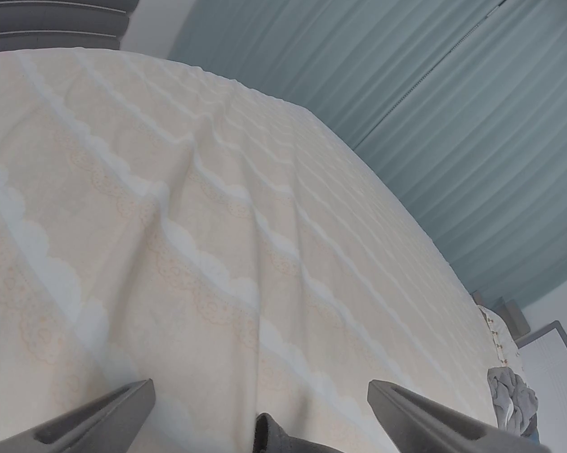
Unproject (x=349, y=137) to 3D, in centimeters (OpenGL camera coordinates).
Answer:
(41.4, 56.8, -145.6)

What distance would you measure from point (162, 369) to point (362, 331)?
6.75 inches

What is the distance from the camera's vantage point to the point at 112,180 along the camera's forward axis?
0.425ft

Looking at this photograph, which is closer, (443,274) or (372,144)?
(443,274)

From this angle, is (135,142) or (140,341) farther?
(135,142)

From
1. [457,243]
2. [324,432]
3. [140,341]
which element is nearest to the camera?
[140,341]

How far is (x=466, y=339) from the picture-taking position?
0.473 metres

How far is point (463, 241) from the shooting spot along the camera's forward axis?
1375mm

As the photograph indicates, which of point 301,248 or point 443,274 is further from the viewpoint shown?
point 443,274

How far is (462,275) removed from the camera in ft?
4.733

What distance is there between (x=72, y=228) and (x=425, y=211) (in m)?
1.680

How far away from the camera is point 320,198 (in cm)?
33.9

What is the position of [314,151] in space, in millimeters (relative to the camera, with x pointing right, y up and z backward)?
(70, 170, -533)

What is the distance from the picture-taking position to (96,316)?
0.071 m

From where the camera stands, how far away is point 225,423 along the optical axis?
0.078 meters

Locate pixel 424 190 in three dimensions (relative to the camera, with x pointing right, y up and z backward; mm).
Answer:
(884, 250, -1389)

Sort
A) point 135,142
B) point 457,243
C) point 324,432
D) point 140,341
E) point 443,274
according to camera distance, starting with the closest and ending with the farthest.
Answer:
point 140,341 < point 324,432 < point 135,142 < point 443,274 < point 457,243

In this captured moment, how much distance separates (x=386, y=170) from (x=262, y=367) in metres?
1.546

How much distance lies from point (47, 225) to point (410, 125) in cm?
162.5

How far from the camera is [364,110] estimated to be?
137.5 centimetres

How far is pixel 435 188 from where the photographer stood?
135.8 centimetres

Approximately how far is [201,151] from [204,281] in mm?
144

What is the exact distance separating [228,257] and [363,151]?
149.9 centimetres
